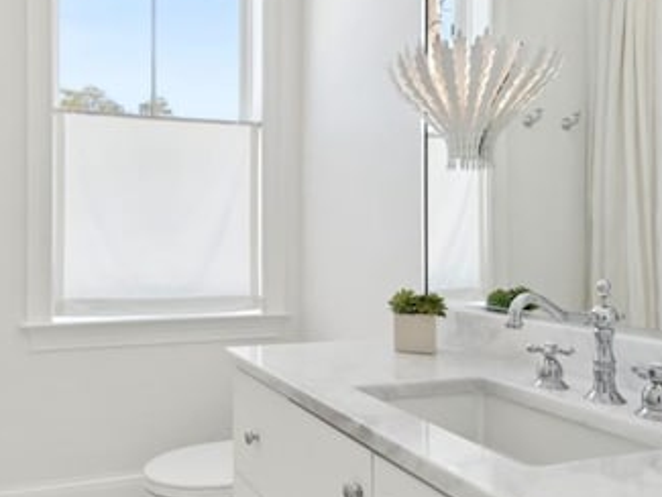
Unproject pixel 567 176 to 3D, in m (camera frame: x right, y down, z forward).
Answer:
(0.51, -0.16, 1.51)

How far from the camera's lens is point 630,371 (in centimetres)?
124

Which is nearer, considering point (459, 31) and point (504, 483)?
point (504, 483)

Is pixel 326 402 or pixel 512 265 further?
pixel 512 265

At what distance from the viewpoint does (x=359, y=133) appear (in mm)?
2186

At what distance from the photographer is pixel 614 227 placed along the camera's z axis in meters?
1.40

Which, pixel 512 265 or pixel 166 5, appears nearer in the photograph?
pixel 512 265

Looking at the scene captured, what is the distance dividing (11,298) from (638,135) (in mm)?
1892

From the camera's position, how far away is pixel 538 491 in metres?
0.73

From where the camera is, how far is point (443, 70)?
157 centimetres

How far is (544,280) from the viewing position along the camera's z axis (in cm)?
153

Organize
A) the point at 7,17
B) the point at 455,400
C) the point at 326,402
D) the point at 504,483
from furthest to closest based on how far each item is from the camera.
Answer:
the point at 7,17
the point at 455,400
the point at 326,402
the point at 504,483

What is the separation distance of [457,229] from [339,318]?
2.35 feet

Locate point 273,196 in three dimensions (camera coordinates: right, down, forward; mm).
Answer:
(-240, -210, 2546)

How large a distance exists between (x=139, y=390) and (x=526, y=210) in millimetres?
1494

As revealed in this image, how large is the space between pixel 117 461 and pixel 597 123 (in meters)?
1.88

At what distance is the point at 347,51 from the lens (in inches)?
88.6

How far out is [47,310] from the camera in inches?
83.3

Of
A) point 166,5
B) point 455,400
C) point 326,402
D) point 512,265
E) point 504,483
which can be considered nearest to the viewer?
point 504,483

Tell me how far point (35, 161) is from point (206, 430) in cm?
120

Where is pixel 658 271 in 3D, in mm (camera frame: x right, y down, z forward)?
(594, 43, 1299)

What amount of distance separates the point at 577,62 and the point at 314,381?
2.92 ft

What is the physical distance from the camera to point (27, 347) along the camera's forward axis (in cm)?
209
